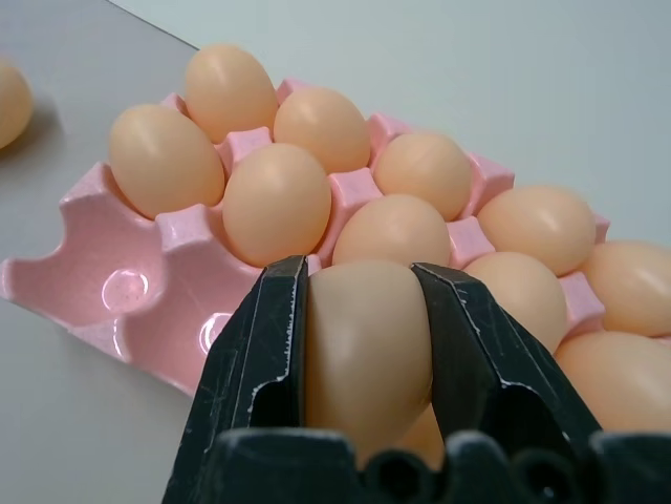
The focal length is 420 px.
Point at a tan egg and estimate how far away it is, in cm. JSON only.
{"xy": [318, 120], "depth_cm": 16.6}
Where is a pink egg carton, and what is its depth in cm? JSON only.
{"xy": [148, 291], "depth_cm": 15.6}
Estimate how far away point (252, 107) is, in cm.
17.6
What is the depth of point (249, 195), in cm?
14.6
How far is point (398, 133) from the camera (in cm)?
18.4
